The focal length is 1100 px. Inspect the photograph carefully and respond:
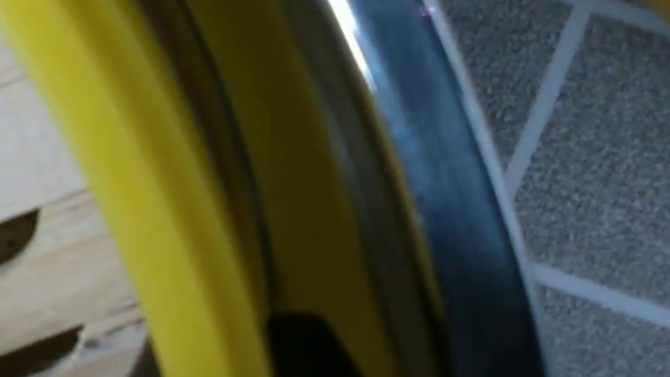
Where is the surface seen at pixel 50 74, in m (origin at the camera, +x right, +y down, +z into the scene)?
(-0.019, -0.008, 0.074)

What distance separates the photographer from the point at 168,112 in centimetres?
7.9

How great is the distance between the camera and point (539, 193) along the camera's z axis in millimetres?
162

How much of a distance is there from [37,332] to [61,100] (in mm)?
50

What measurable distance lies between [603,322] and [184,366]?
9.9 cm

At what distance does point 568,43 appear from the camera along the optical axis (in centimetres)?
15.7

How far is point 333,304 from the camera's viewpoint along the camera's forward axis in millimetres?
111

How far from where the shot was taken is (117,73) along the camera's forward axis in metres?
0.07

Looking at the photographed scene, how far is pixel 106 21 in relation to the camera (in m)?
0.07

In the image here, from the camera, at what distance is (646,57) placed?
15.8 cm

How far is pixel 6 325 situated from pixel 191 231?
0.05 meters

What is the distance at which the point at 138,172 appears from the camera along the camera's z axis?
0.08 meters

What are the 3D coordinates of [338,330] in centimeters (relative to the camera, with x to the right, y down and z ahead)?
(0.0, 1.4, 11.1)

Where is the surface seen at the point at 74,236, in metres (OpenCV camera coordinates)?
(-0.028, 0.005, 0.116)

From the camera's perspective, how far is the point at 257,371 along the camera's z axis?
0.08m

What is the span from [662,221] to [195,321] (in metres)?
0.10
